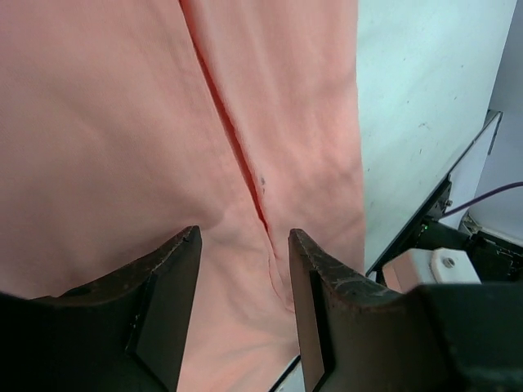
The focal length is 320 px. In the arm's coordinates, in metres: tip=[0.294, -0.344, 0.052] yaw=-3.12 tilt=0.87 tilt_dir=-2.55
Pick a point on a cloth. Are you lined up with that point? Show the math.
Cloth: at (157, 118)
Where the gripper would land if lowered straight down: (214, 218)
Error right in the image ≈ -0.024 m
Error up in the image ≈ 0.055 m
Image right, in the arm's axes = (cos(yaw), sin(yaw)) = (cos(-3.12), sin(-3.12)) = (-1.000, -0.022)
Image up, in the arm's axes = (-sin(yaw), cos(yaw)) = (0.022, -1.000)
Move = error right × image right + error up × image up = -0.024 × (-1.000, -0.022) + 0.055 × (0.022, -1.000) = (0.025, -0.054) m
Goal = tip + move = (0.294, -0.344) + (0.025, -0.054) = (0.319, -0.398) m
Distance to move = √(0.025² + (-0.054)²) = 0.060 m
Lined up (within 0.02 m)? 0.060 ≥ 0.02, so no
